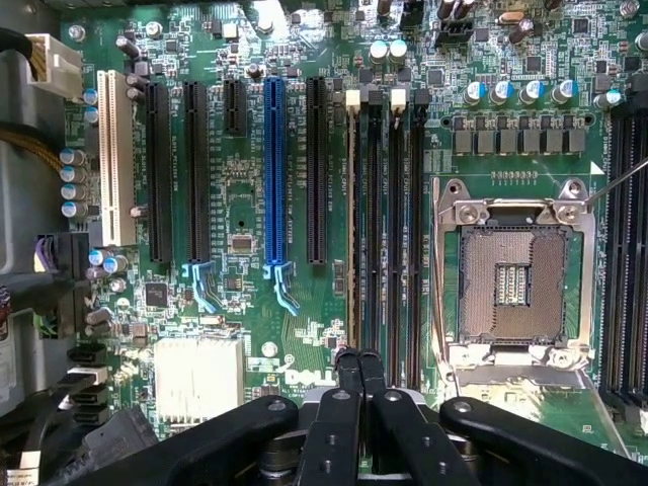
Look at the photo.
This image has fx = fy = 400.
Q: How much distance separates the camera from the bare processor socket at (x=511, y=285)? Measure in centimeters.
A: 19.5 cm
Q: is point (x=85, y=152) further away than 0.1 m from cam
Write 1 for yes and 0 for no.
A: 1
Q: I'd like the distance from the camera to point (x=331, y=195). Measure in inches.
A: 7.9 in
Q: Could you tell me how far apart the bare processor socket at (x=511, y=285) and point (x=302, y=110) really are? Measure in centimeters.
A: 13.5 cm
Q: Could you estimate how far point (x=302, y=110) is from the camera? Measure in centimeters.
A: 20.0 cm
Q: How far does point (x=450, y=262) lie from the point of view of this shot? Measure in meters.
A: 0.197 m
